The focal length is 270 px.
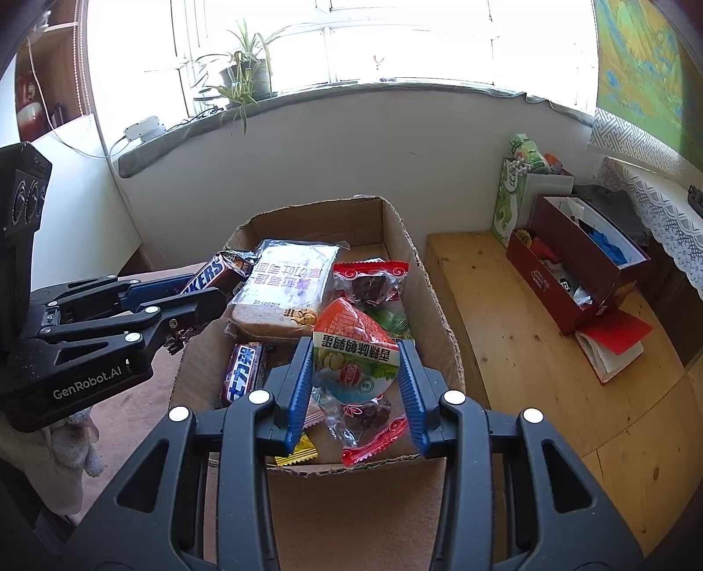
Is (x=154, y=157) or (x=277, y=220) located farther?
(x=154, y=157)

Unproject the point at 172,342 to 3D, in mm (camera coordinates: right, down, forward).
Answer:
(-96, 35, 119)

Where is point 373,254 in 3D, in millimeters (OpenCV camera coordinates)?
(24, -26, 309)

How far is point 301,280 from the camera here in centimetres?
23.2

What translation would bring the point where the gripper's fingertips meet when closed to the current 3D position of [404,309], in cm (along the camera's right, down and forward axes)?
(4.6, -0.7, 11.6)

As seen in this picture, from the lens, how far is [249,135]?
0.568 m

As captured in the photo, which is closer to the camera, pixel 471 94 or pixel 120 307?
pixel 120 307

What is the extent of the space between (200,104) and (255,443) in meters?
1.545

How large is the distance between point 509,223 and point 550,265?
7.37 inches

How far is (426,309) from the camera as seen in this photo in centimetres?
18.4

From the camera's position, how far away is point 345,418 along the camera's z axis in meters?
0.145

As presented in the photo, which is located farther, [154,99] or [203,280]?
[154,99]

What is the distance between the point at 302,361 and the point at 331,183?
0.633 m

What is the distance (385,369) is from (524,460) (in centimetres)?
6.9

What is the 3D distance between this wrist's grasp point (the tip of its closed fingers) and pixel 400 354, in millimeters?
30

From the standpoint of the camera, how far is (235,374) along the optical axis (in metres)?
0.180

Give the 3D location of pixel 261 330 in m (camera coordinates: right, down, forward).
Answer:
(-0.074, 0.043, 0.209)

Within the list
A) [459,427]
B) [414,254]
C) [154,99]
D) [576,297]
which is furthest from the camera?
[154,99]

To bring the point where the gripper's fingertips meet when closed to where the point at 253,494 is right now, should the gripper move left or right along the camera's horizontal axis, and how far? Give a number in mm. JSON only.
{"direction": "left", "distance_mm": 22}

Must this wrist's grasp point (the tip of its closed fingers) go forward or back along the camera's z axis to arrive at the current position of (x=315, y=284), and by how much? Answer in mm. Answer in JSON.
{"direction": "forward", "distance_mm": 98}

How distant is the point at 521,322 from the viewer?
0.508m

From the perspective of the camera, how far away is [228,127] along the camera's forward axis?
54.5 cm

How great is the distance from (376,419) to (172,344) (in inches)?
4.87

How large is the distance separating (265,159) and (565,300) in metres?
0.775

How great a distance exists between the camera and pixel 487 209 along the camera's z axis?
0.729m

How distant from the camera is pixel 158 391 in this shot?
0.652 ft

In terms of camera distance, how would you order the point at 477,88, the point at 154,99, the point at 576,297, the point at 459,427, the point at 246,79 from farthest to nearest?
the point at 154,99 → the point at 477,88 → the point at 576,297 → the point at 246,79 → the point at 459,427
